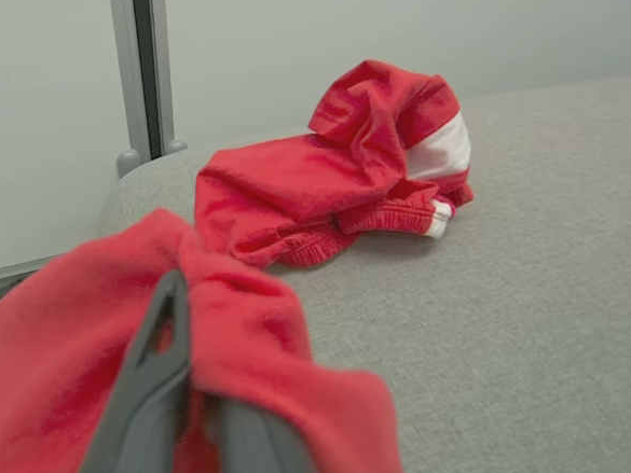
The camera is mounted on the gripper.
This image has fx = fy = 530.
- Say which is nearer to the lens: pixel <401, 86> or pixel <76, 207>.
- Of pixel <401, 86> and pixel <76, 207>, the one in front from the camera's view is pixel <401, 86>.
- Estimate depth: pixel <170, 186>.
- The z-distance from the camera to pixel <170, 186> is 47.2 cm.
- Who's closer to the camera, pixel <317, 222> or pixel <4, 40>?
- Looking at pixel <317, 222> and pixel <4, 40>, the camera sits closer to pixel <317, 222>.
